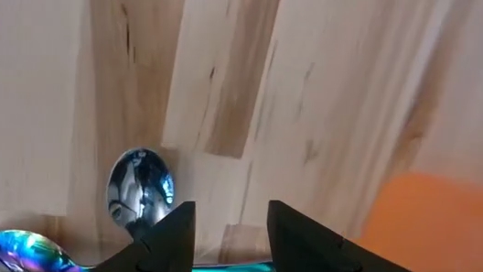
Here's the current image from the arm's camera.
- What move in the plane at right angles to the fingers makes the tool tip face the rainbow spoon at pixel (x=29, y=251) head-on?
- Just 99 mm to the left and 35 mm down.
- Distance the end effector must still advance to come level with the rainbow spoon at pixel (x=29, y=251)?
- About 25 mm, forward only.
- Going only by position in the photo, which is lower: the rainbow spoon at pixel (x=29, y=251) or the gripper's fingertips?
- In the photo, the rainbow spoon at pixel (x=29, y=251) appears lower than the gripper's fingertips.
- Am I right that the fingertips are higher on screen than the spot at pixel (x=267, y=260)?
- Yes.
